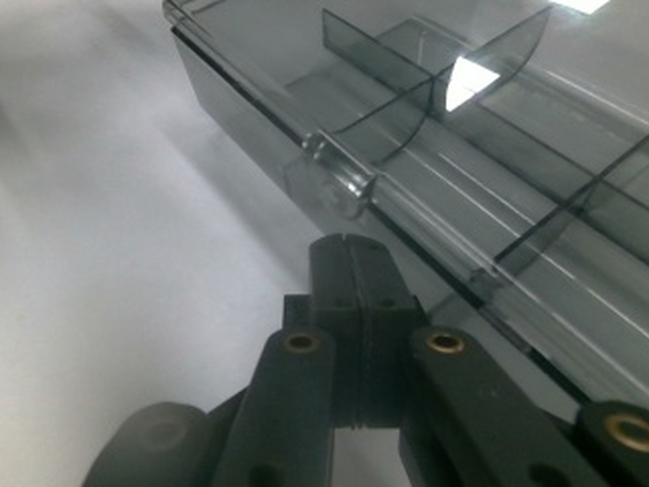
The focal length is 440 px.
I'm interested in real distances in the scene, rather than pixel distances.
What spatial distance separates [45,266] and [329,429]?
13.5 centimetres

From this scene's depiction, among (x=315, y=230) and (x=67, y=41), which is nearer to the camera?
(x=315, y=230)

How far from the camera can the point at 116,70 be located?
20.7 centimetres

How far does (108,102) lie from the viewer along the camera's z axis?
194mm

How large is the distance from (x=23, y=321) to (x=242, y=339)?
7.2cm

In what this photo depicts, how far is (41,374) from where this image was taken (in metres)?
0.125

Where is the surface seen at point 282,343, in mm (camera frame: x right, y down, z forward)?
(-6, 15, 68)

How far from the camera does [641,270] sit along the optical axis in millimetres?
128

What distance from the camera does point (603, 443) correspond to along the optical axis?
52mm

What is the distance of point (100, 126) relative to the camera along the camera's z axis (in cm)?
18.5

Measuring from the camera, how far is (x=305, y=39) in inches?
6.94

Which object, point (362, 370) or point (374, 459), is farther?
point (374, 459)

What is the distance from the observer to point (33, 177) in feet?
0.560

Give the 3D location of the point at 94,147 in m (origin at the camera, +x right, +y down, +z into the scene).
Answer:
(-0.095, -0.040, 0.178)

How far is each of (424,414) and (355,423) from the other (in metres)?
0.016

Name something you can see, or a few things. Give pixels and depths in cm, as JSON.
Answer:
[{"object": "box", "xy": [534, 153], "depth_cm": 15.6}]

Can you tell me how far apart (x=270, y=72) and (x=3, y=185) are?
116 millimetres

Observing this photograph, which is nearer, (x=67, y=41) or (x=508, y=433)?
(x=508, y=433)
